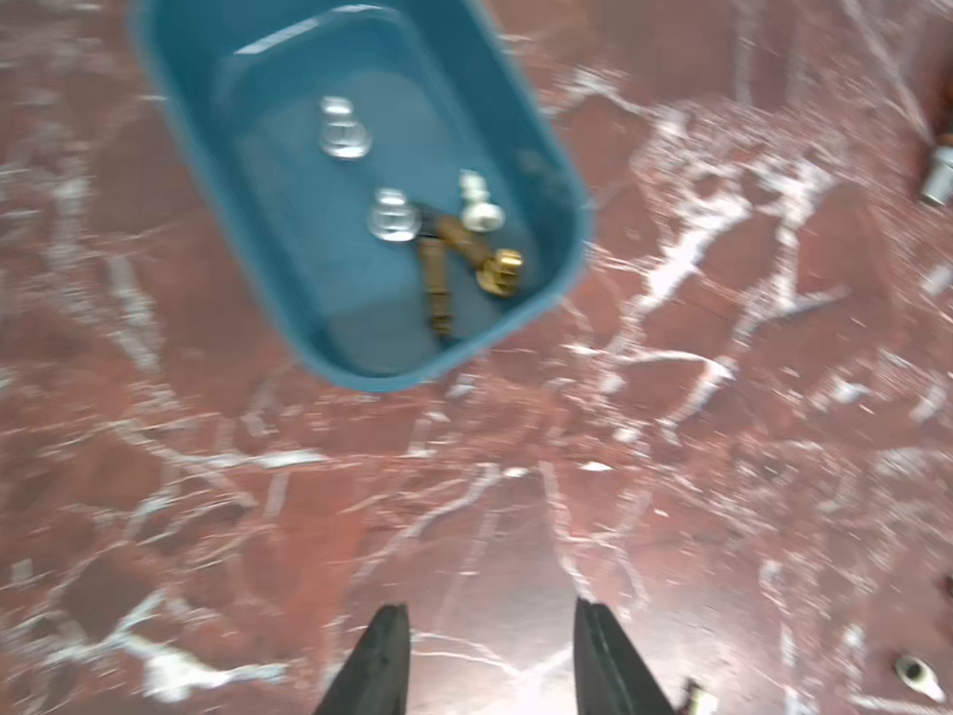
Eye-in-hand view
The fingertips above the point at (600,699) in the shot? Yes.
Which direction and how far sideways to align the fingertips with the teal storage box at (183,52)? 16.9 cm to the left to line up with the teal storage box at (183,52).
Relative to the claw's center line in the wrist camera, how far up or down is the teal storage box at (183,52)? You need 10.1 cm up.
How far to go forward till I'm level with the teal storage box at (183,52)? 24.8 cm from the fingertips.
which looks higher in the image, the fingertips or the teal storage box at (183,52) The teal storage box at (183,52) is higher in the image.
